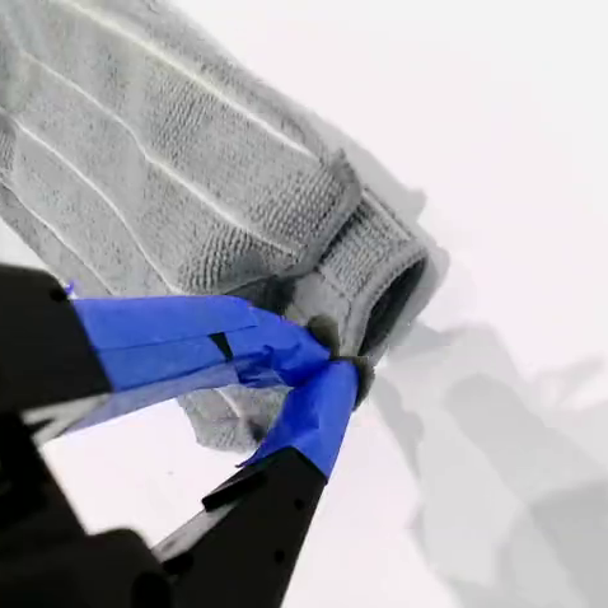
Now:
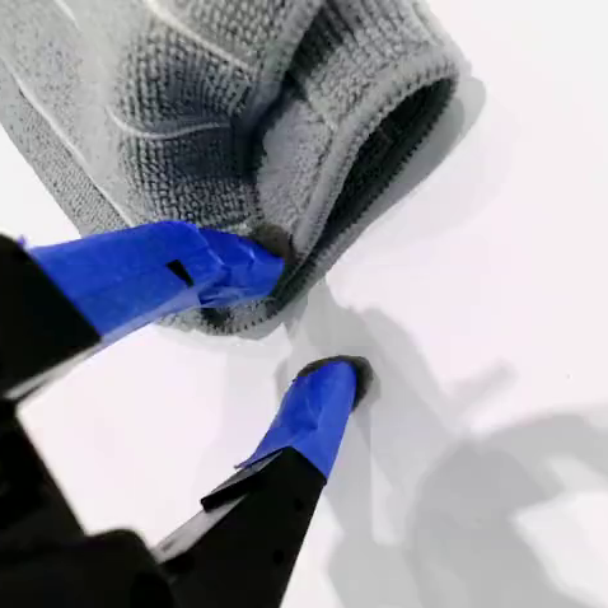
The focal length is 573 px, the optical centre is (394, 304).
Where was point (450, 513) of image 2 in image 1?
[479, 565]
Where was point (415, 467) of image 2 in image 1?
[444, 532]
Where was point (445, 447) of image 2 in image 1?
[465, 512]
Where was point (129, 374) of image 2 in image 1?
[197, 487]
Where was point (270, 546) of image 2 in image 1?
on the gripper
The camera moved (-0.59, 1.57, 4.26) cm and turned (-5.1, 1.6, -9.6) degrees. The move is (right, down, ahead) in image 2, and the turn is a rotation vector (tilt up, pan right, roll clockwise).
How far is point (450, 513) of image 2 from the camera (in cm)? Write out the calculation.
In image 1: (479, 565)
Lens distortion: small
Corrected for the turn = (479, 565) rotated by (5.1, -1.6, 9.6) degrees = (421, 514)
Shift in x = 421 − 450 = -29 px
Pixels from centre = 421 − 394 = 27 px
Depth = (focal length × move right − pixels from centre × move ahead) / shift = (573 × (-0.59) − 27 × 4.26) / (-29) = (-338.07 − 115.02) / (-29) = -453.09 / (-29) = 15.6 cm
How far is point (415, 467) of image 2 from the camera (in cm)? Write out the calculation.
In image 1: (444, 532)
Lens distortion: small
Corrected for the turn = (444, 532) rotated by (5.1, -1.6, 9.6) degrees = (393, 478)
Shift in x = 393 − 415 = -22 px
Pixels from centre = 393 − 394 = -1 px
Depth = (focal length × move right − pixels from centre × move ahead) / shift = (573 × (-0.59) − (-1) × 4.26) / (-22) = (-338.07 − (-4.26)) / (-22) = -333.81 / (-22) = 15.2 cm
